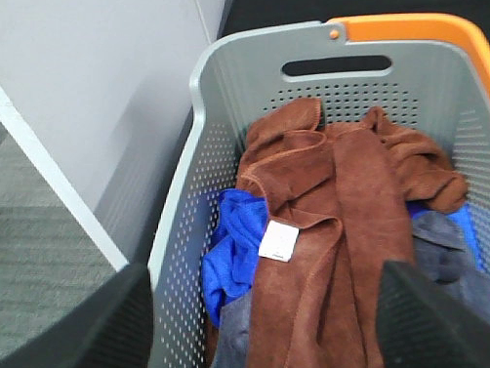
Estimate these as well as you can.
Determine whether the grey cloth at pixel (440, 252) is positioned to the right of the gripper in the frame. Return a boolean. true
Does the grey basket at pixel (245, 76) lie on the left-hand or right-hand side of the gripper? From what I can see, left.
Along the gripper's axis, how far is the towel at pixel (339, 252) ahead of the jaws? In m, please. The towel at pixel (339, 252): 0.246 m.
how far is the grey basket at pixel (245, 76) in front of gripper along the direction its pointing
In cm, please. The grey basket at pixel (245, 76): 42.2 cm.
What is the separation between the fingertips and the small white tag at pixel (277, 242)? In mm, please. Approximately 286 mm.
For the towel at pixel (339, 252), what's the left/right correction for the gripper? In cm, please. Probably 6.7 cm right.
